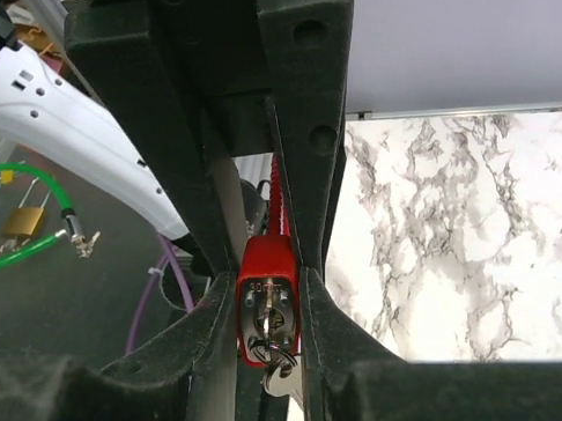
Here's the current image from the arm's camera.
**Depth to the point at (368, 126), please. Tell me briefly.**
625mm from the camera.

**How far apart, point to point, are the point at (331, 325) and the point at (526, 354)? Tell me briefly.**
Around 408mm, point to point.

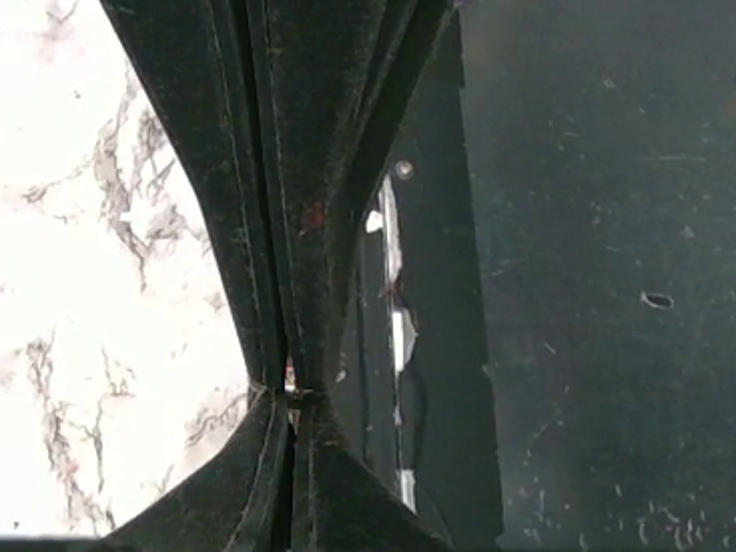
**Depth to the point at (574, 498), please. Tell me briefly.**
476mm from the camera.

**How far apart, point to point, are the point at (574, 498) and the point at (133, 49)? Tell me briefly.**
Around 439mm, point to point.

